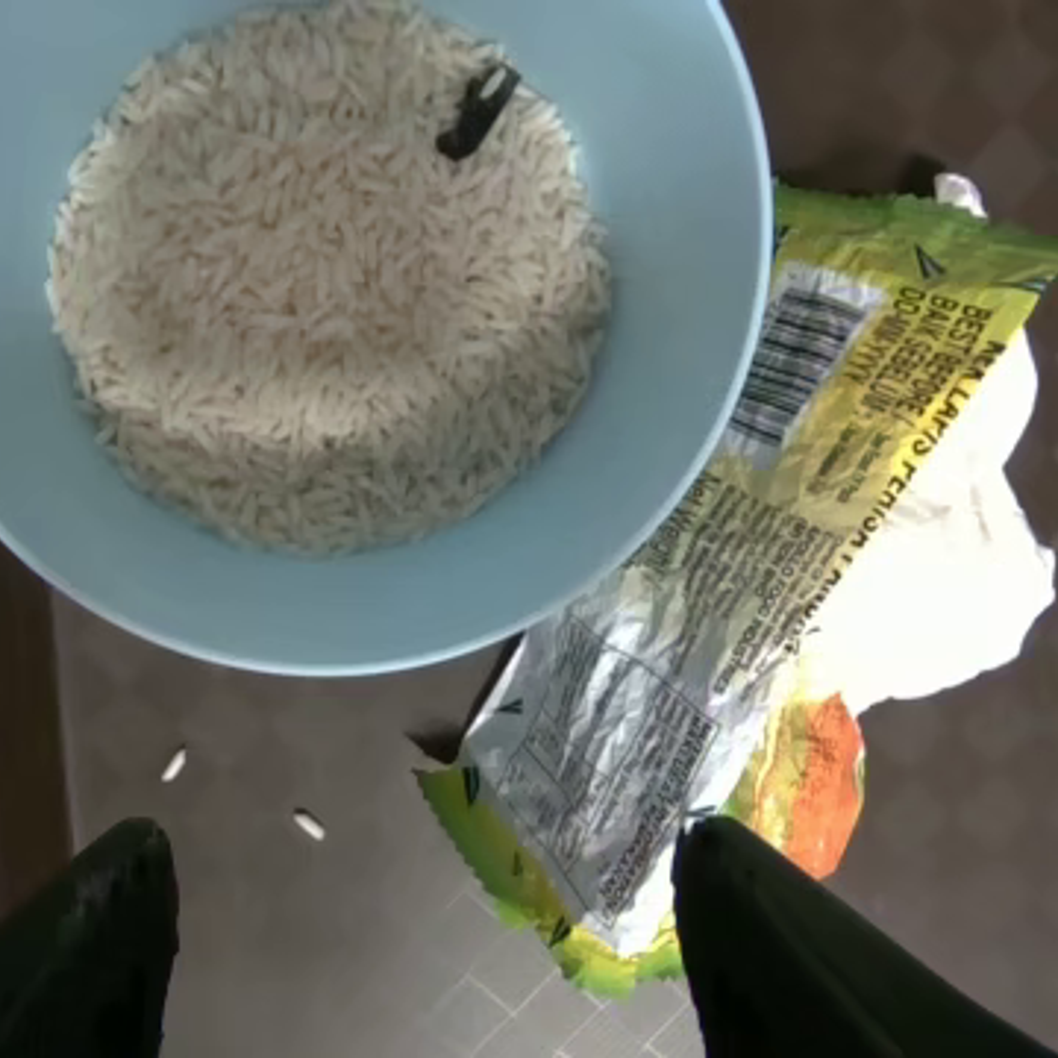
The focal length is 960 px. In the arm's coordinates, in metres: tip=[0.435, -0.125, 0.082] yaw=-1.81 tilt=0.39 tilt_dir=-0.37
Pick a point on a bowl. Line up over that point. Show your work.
Bowl: pixel (1, 74)
Spot straight below the gripper: (397, 674)
Offset right in the image ~ -0.059 m
Offset up in the image ~ 0.096 m
Image right, in the arm's axes = (cos(yaw), sin(yaw)) = (cos(-1.81), sin(-1.81)) = (-0.237, -0.972)
Image up, in the arm's axes = (-sin(yaw), cos(yaw)) = (0.972, -0.237)
Move = offset right * image right + offset up * image up = -0.059 * (-0.237, -0.972) + 0.096 * (0.972, -0.237) = (0.107, 0.035) m
New position = tip + move = (0.435, -0.125) + (0.107, 0.035) = (0.542, -0.090) m
Distance to move = sqrt(0.107**2 + 0.035**2) = 0.113 m
Lined up already (within 0.02 m)? 0.113 >= 0.02, so no
